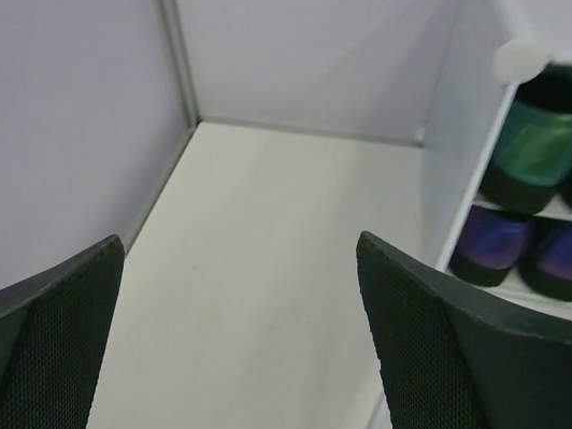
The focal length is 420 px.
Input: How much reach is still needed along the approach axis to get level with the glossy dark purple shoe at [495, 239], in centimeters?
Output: 17.7cm
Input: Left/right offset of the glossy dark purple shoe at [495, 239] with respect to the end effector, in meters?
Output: 0.290m to the right
